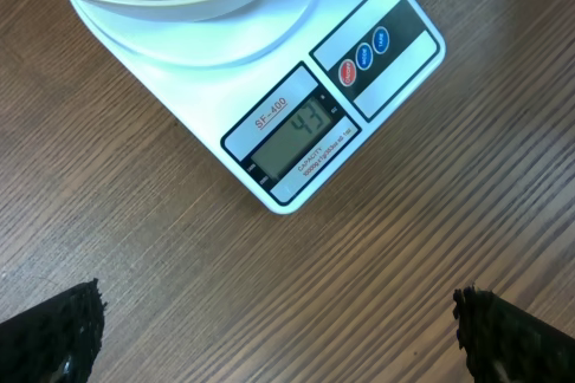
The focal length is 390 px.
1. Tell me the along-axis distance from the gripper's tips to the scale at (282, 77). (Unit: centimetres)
Roughly 15.0 centimetres ahead of the tips.
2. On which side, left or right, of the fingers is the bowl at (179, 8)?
I'd say left.
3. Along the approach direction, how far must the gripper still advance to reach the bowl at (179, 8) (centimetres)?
7.9 centimetres more.
